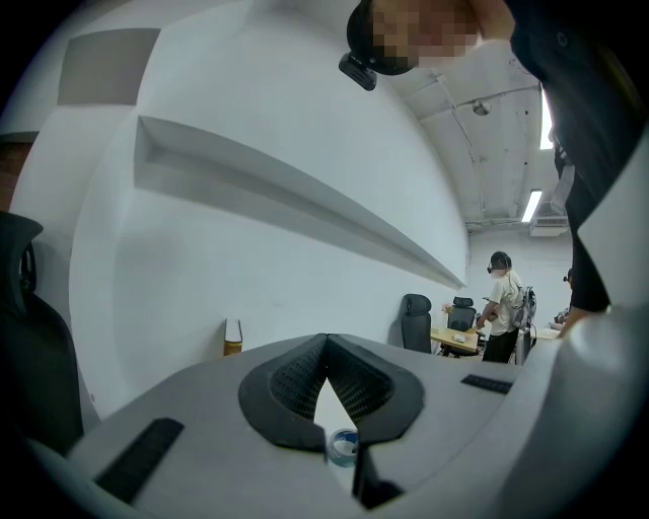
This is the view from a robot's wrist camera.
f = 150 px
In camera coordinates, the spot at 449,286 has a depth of 1970mm.
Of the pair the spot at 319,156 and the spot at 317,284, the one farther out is the spot at 317,284.
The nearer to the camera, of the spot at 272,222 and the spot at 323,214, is the spot at 272,222.
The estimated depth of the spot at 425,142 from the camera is 1207mm.
